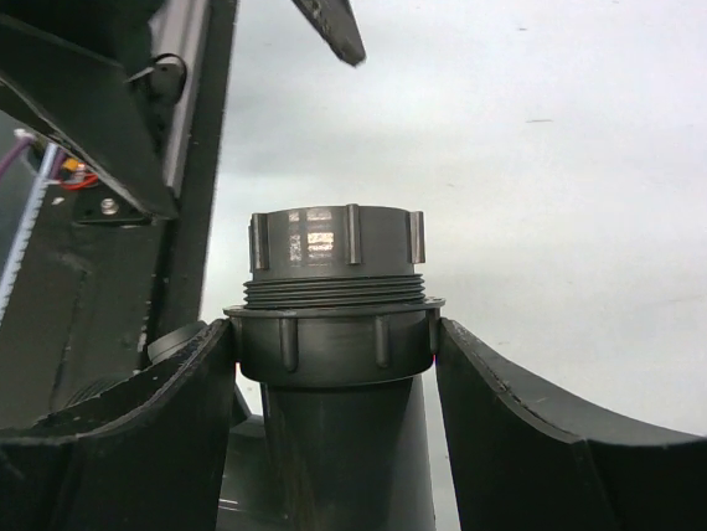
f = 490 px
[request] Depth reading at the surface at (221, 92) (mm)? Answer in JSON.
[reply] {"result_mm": 511}
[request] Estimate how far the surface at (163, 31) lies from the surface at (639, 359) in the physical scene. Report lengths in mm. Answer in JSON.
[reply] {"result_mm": 567}
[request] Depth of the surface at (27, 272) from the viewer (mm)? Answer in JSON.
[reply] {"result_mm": 401}
